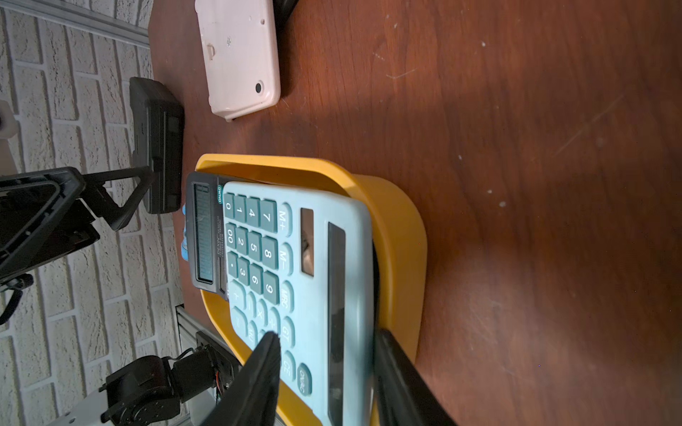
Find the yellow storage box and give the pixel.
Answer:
(402, 239)

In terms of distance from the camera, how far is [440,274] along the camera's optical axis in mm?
143

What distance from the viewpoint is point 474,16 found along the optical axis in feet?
0.395

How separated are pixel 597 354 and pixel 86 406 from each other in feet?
1.727

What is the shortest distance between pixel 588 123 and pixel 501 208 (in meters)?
0.043

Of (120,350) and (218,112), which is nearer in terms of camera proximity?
(218,112)

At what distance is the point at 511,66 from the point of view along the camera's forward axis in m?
0.113

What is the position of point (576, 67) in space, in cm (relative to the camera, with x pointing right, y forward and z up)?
(9.4, 10.0, 5.4)

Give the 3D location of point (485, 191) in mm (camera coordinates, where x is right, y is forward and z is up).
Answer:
(72, 125, 10)

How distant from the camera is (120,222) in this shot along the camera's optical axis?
10.31 inches

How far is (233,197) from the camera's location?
15.6 cm

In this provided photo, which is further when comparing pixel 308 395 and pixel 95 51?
pixel 95 51

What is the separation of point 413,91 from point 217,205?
15.6 cm

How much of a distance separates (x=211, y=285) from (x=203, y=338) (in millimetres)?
329

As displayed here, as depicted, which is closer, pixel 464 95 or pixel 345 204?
pixel 345 204

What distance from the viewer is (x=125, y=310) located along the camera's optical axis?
587 millimetres

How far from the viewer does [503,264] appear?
123mm

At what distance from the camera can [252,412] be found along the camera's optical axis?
6.0 cm
